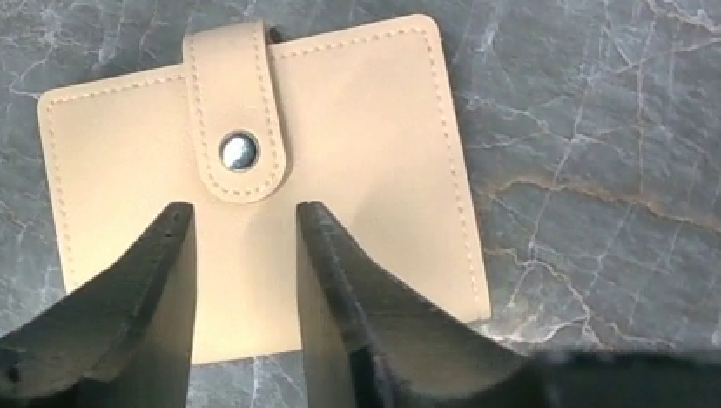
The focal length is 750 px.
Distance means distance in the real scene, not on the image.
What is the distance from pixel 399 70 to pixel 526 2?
0.135ft

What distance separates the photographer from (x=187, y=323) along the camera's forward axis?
0.409 ft

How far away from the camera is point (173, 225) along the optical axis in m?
0.127

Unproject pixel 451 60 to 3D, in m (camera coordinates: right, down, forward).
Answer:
(0.023, -0.038, 0.199)

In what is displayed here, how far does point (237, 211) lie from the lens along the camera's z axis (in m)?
0.183

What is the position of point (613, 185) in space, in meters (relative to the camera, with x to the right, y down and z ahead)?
(0.062, -0.005, 0.199)

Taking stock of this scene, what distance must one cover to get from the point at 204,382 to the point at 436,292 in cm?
6.9

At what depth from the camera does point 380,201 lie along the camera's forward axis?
0.185m

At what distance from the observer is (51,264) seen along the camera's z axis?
0.206m

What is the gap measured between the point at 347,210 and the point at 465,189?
0.029 m

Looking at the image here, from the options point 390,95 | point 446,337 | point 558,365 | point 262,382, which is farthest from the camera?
point 262,382

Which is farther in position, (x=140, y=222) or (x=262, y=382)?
(x=262, y=382)

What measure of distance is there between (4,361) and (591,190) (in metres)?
0.160

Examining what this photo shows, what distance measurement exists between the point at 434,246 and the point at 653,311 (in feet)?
0.191

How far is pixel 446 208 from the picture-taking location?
18.6cm

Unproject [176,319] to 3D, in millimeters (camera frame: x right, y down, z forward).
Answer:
(-27, 17, 109)

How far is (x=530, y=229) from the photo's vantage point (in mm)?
200

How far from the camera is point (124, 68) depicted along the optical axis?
0.202 meters

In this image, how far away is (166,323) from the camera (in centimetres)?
9.7

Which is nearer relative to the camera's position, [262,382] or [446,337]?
[446,337]

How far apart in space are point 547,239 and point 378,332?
0.123 meters

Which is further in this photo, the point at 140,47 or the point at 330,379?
the point at 140,47

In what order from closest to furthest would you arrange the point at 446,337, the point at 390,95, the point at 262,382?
the point at 446,337, the point at 390,95, the point at 262,382
